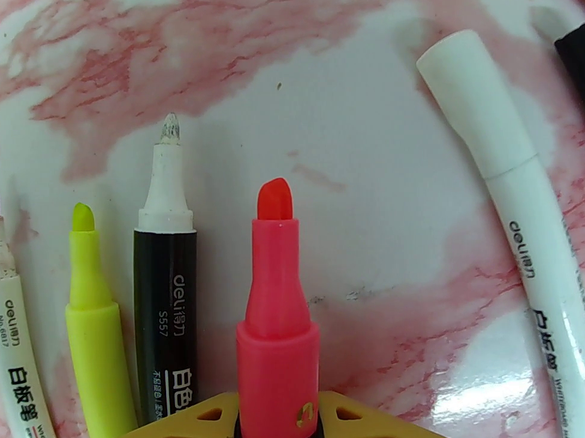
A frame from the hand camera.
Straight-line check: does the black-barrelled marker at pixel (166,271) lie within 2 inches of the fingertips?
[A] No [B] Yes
B
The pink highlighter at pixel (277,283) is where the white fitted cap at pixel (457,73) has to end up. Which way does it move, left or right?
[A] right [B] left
B
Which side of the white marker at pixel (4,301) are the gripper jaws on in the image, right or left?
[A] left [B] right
B
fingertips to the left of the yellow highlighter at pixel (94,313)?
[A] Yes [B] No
B
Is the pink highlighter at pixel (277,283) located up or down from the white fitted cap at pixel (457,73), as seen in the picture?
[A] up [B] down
B
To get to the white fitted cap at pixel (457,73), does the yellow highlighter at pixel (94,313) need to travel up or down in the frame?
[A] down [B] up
B
